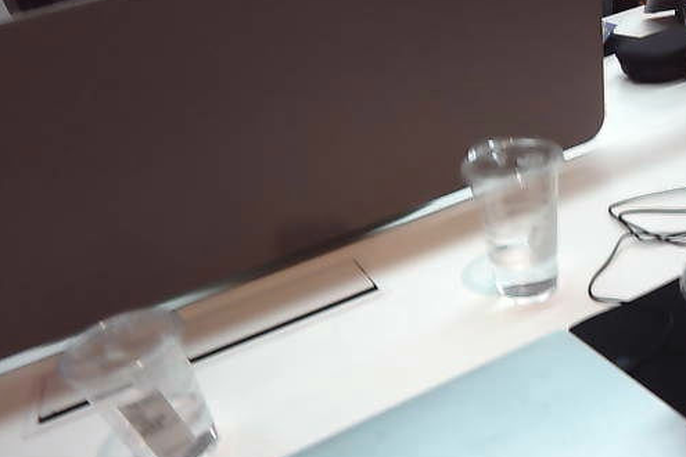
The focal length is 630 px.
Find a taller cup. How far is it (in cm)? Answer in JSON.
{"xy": [509, 173], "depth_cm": 59.0}
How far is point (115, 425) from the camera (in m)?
0.504
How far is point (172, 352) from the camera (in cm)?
49.4
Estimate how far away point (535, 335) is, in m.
0.602
